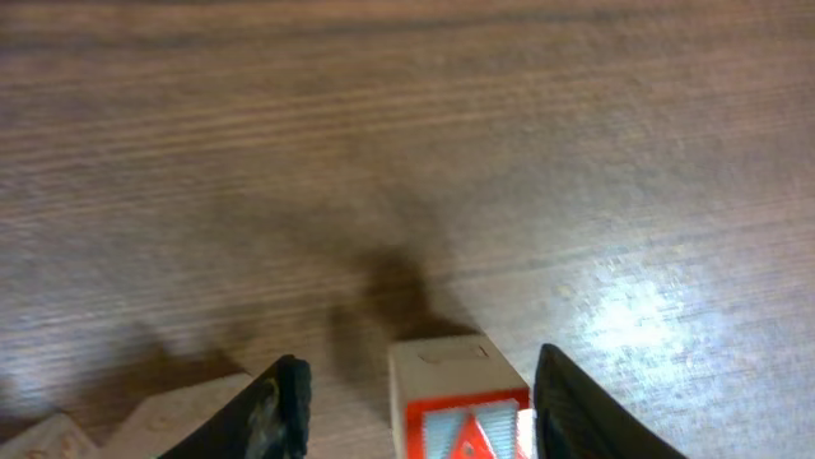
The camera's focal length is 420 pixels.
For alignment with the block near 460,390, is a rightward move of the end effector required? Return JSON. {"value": true}
